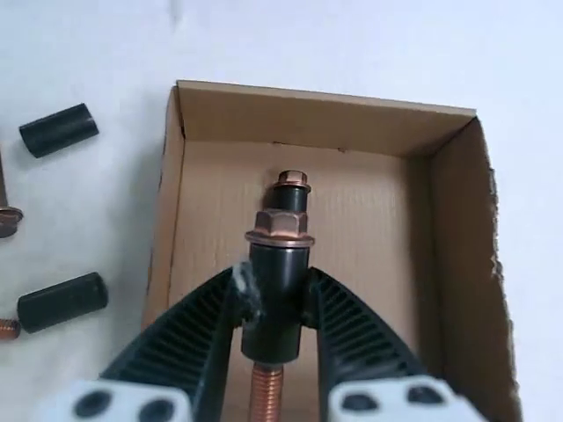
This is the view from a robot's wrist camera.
Q1. Along the viewing direction, how far away is the open brown cardboard box near <325, 119>? Tell me briefly.
A1. Looks like 21.7 cm.

Q2. Along the viewing direction, how far away is pixel <304, 61>? Tell me briefly.
A2. Looks like 27.3 cm.

Q3. Along the viewing direction, how far away is pixel <325, 112>? Tell me briefly.
A3. Looks like 21.1 cm.

Q4. Along the viewing direction, how far away is pixel <132, 223>? Tell me briefly.
A4. Looks like 21.9 cm.

Q5. Along the viewing direction, how far away is pixel <21, 180>? Tell me briefly.
A5. Looks like 21.6 cm.

Q6. Along the viewing direction, how far away is pixel <481, 402>? Tell me briefly.
A6. Looks like 19.3 cm.

Q7. Checking: how far is pixel <457, 181> from my camera right now? Tell me briefly.
A7. Roughly 22.5 cm.

